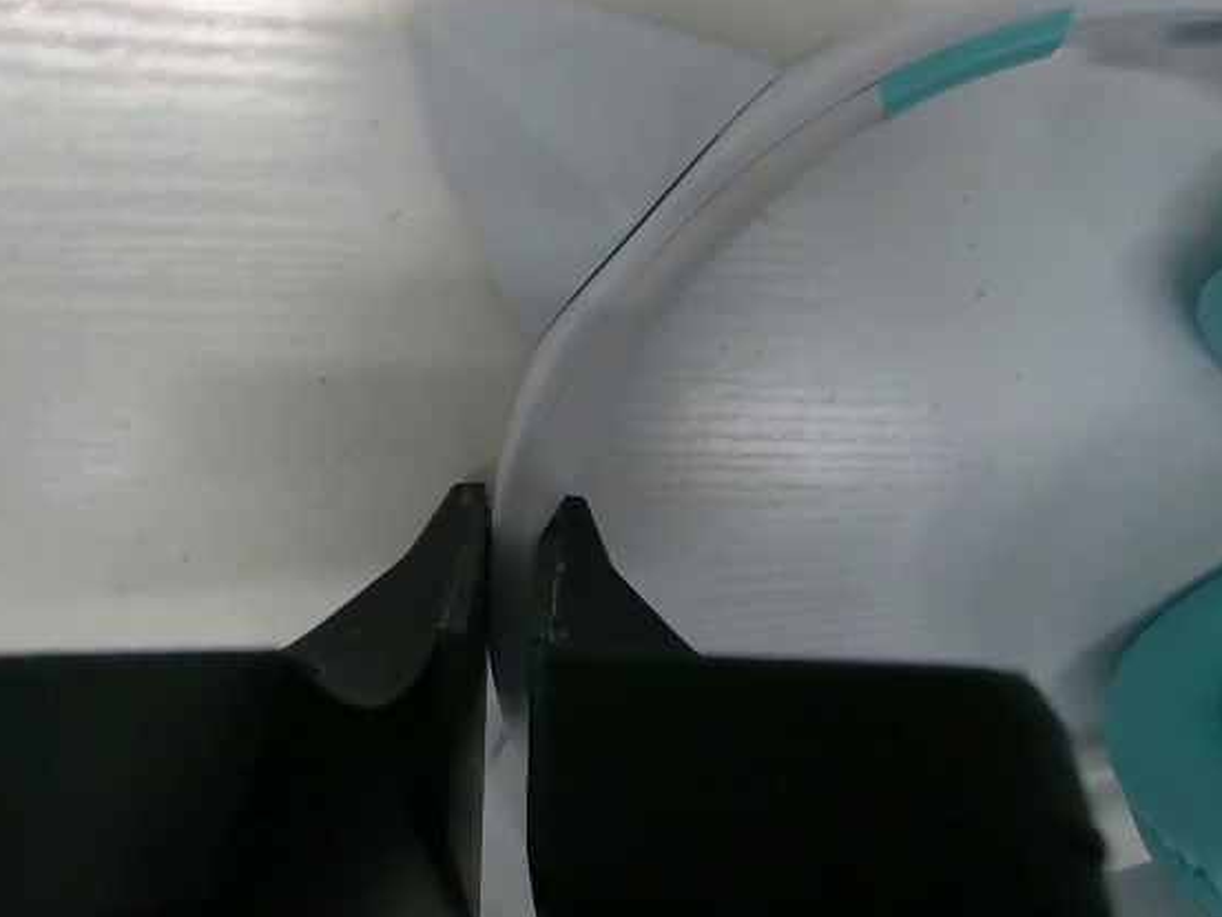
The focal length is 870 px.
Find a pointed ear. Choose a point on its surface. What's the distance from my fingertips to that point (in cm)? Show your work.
Where the fingertips would meet: pixel (520, 508), depth ≈ 14.9 cm
Pointed ear: pixel (572, 109), depth ≈ 13.0 cm
Ahead = object depth − fingertip depth = 13.0 − 14.9 = -1.9 cm
Right of the fingertips ≈ 0.9 cm
Down from the fingertips ≈ -6.2 cm
Straight-line distance = √(ahead² + right² + down²) = √((-1.9)² + 0.9² + (-6.2)²) = 6.5 cm
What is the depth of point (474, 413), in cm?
14.5
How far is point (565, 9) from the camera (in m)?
0.125
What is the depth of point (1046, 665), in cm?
18.1
